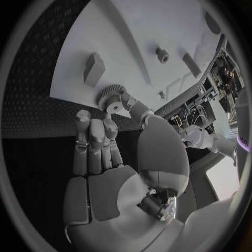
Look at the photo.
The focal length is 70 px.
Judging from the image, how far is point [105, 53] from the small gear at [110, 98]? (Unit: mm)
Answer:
59 mm.
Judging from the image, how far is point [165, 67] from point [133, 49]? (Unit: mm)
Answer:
78 mm.
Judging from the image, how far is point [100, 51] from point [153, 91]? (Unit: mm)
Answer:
165 mm.
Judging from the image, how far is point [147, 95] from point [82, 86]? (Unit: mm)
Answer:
160 mm.
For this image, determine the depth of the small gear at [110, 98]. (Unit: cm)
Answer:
11.6 cm.
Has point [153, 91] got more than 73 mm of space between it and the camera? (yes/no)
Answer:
Yes.
